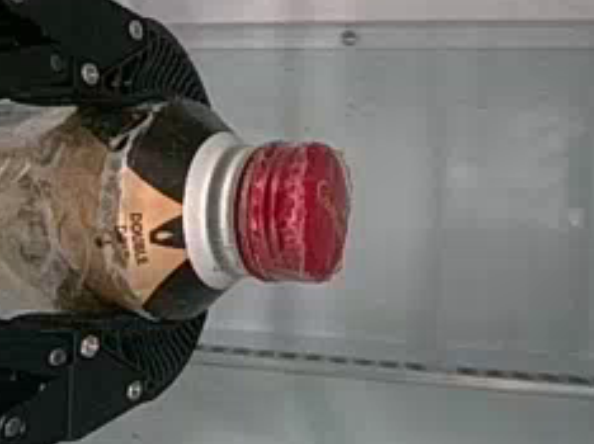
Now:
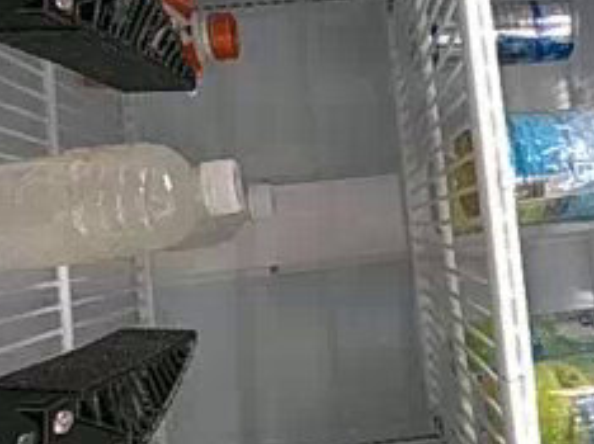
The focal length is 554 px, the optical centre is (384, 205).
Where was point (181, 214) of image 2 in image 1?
out of view
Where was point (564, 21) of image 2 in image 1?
out of view
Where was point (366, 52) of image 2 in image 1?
out of view
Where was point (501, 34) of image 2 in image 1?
out of view
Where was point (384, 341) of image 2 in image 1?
[533, 194]
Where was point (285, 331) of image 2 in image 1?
[355, 149]
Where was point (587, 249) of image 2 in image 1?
out of view
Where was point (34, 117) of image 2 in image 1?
out of view
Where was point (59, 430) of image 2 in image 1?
on the gripper
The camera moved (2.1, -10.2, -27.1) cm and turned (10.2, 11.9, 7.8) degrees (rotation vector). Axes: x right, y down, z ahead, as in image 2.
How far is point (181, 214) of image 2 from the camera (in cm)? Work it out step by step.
Same point in image 1: out of view, so can't triangulate
Depth ~ 29.3 cm
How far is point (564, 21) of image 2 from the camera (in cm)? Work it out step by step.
Same point in image 1: out of view, so can't triangulate
Depth ~ 45.4 cm
